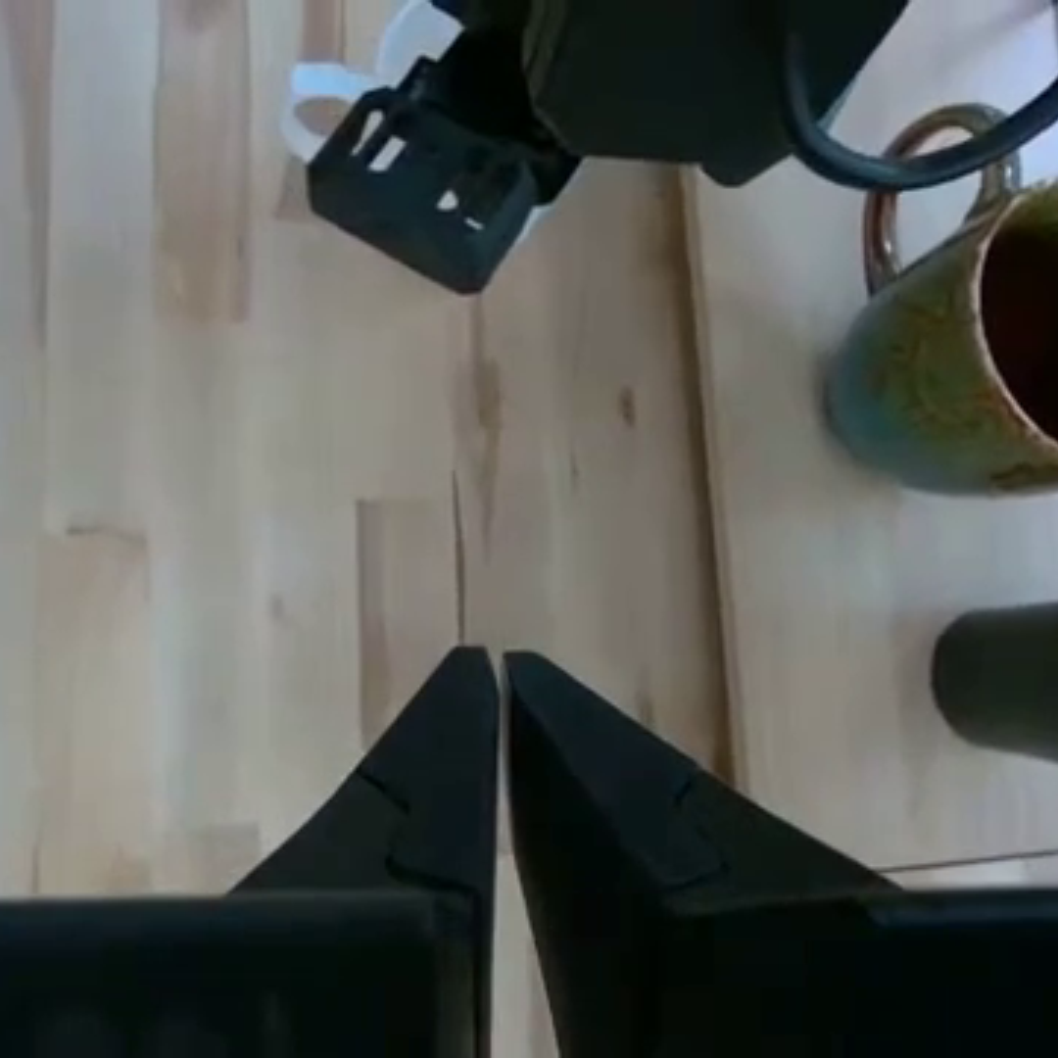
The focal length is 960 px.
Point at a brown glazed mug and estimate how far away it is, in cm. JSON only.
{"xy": [1035, 362], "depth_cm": 37.1}
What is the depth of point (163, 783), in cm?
39.5
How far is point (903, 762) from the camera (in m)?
0.403
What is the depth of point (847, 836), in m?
0.396
